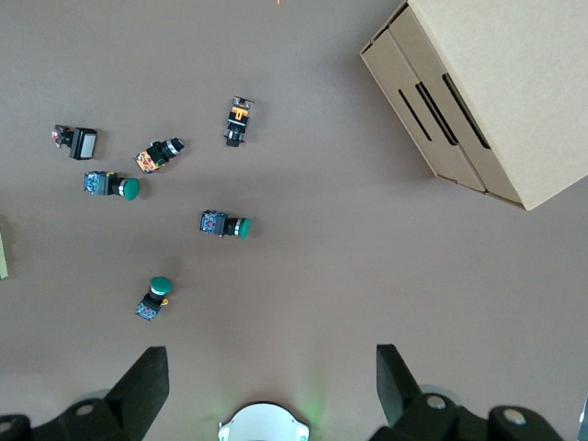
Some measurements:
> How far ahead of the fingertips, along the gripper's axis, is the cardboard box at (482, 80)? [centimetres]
18.6 centimetres.
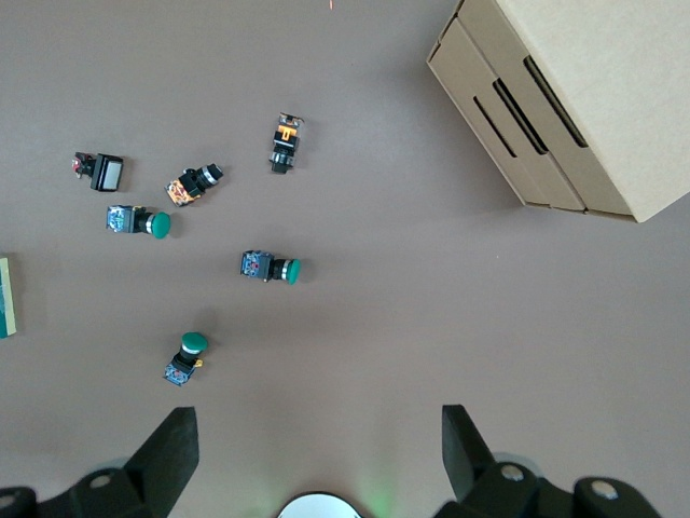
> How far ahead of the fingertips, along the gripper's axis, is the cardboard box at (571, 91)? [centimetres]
17.9 centimetres.
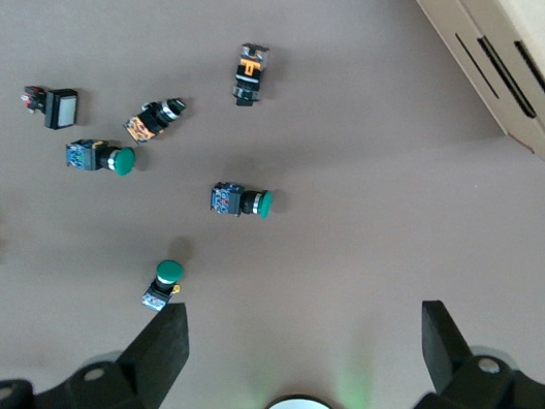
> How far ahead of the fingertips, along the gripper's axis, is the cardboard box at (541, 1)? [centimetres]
9.9 centimetres.
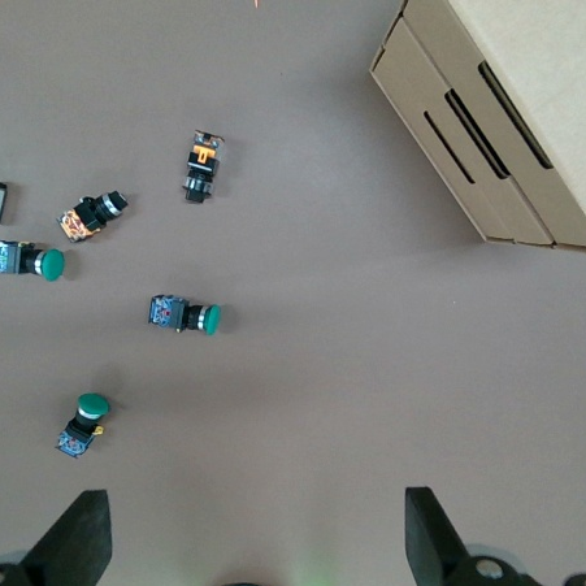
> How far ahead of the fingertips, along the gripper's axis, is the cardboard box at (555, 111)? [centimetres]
19.1 centimetres.
